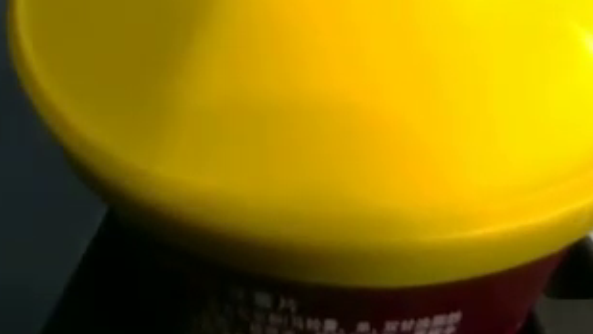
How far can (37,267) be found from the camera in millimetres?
265

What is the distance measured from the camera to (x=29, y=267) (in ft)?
0.87

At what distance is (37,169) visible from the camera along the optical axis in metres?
0.29

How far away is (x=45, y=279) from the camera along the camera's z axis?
26.2 centimetres

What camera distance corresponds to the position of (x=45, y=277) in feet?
0.86

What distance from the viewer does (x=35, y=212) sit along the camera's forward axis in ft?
0.92

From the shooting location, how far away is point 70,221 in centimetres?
27.9
